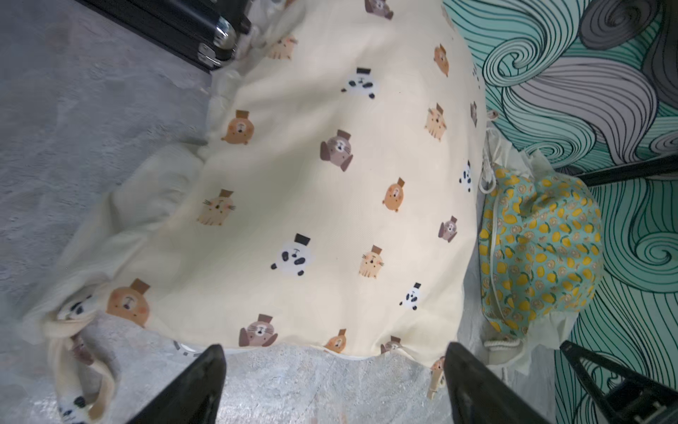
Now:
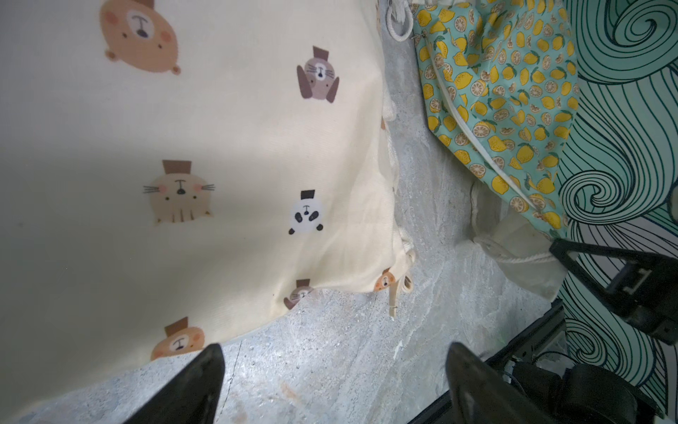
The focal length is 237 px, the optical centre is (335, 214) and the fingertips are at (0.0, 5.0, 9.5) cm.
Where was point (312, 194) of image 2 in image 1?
[419, 286]
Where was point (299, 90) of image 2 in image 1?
[438, 233]
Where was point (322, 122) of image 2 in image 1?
[441, 250]
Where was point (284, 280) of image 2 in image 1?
[384, 332]
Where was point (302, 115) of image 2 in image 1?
[433, 244]
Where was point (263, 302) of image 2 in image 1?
[370, 341]
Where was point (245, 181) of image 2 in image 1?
[396, 267]
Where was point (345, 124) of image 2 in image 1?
[450, 255]
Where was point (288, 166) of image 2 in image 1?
[416, 267]
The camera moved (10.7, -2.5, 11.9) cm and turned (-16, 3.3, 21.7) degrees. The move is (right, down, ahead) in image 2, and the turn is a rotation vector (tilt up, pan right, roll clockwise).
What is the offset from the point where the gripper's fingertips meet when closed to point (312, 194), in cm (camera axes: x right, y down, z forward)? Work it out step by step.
Same point in image 1: (419, 286)
Lens distortion: small
Without the rotation = (419, 286) rotated by (16, -3.3, -21.7) degrees = (410, 187)
Disparity in x = 410 - 312 = 98 px
Pixels from centre = 410 - 335 = 75 px
Depth = (focal length * move right - pixels from centre * move ahead) / disparity = (237 * 10.7 - 75 * 11.9) / 98 = (2535.9 - 892.5) / 98 = 1643.4 / 98 = 16.8 cm
Right of the camera = (x - centre x) * depth / focal length = (312 - 335) * 16.8 / 237 = -1.6 cm
Down from the camera = (y - centre y) * depth / focal length = (194 - 214) * 16.8 / 237 = -1.4 cm
From the fingertips = (right, down, depth) - fingertips = (-1.6, -1.4, 16.8) - (0.0, 5.0, 9.5) = (-1.6, -6.4, 7.3) cm
Between the fingers? no
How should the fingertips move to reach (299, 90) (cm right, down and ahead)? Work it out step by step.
Same point in image 1: (438, 233)
Lens distortion: small
Without the rotation = (438, 233) rotated by (16, -3.3, -21.7) degrees = (413, 130)
Disparity in x = 413 - 299 = 114 px
Pixels from centre = 413 - 335 = 78 px
Depth = (focal length * move right - pixels from centre * move ahead) / disparity = (237 * 10.7 - 78 * 11.9) / 114 = (2535.9 - 928.2) / 114 = 1607.7 / 114 = 14.1 cm
Right of the camera: about -2.1 cm
Down from the camera: about -6.9 cm
From the fingertips = (right, down, depth) - fingertips = (-2.1, -6.9, 14.1) - (0.0, 5.0, 9.5) = (-2.1, -11.9, 4.6) cm
Between the fingers? no
